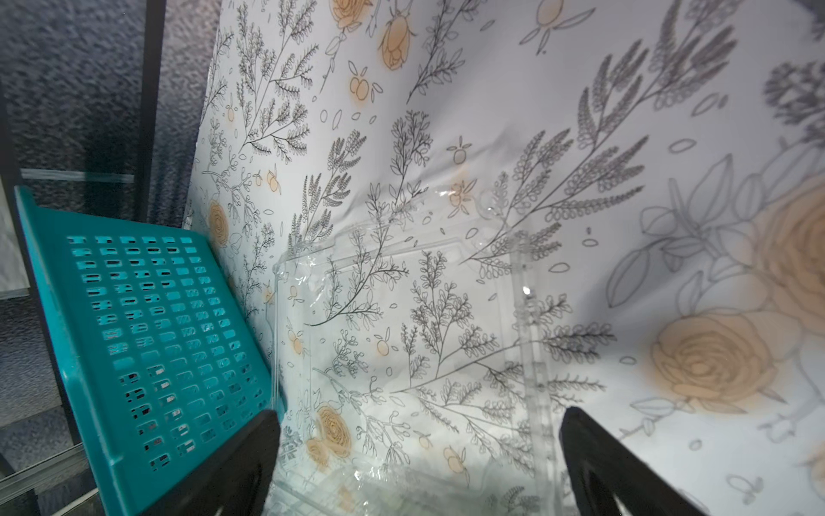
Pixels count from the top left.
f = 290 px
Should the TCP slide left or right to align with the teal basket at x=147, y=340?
The answer is left.
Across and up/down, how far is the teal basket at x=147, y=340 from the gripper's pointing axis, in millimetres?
It's 189 millimetres left and 48 millimetres down.
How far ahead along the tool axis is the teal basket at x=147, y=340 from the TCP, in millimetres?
92 millimetres more.
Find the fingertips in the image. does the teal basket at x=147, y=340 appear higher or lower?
The teal basket at x=147, y=340 is higher in the image.
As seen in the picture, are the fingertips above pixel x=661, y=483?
Yes.
